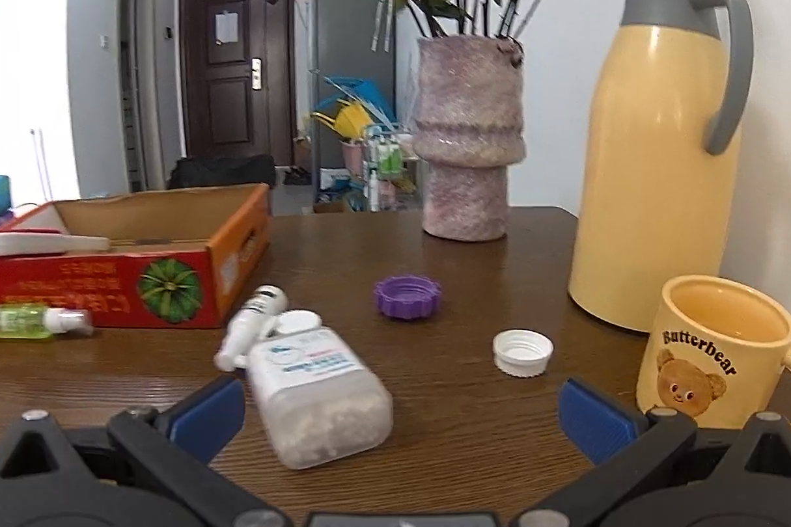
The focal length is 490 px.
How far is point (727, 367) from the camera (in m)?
0.217
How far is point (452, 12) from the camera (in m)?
0.467
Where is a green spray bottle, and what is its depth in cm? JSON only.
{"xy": [29, 320], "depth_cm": 33.2}
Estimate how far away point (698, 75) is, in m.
0.293
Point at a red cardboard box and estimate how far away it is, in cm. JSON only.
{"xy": [96, 274], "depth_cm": 34.9}
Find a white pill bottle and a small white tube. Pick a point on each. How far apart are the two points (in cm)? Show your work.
White pill bottle: at (315, 393), depth ≈ 23.9 cm
Small white tube: at (252, 327), depth ≈ 33.9 cm
Gap in the image plane ≈ 6.8 cm
Depth gap = 33.9 - 23.9 = 10.0 cm
Distance = √(gap in the image plane² + depth gap²) = √(6.8² + 10.0²) = 12.1 cm
